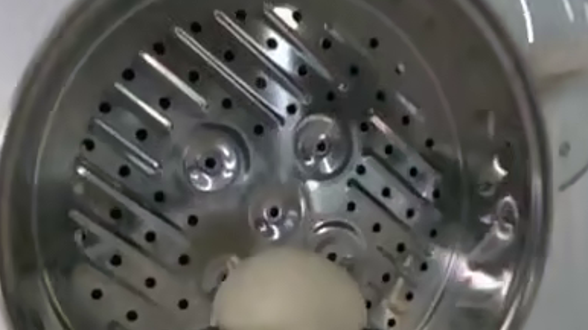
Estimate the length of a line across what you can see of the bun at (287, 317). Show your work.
Physical span ≈ 7.3 cm
Endpoints: (212, 317), (366, 317)
Span in the image = 366 − 212 = 154 px
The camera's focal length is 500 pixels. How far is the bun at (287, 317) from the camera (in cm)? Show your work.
Depth = focal length × physical span / span in the image = 500 × 7.3 / 154 = 23.7 cm
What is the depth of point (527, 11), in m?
0.514
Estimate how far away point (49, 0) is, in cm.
39.2
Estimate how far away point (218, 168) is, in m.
0.303
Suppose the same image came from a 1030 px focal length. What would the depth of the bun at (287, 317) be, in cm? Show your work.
Depth = focal length × physical span / span in the image = 1030 × 7.3 / 154 = 48.8 cm
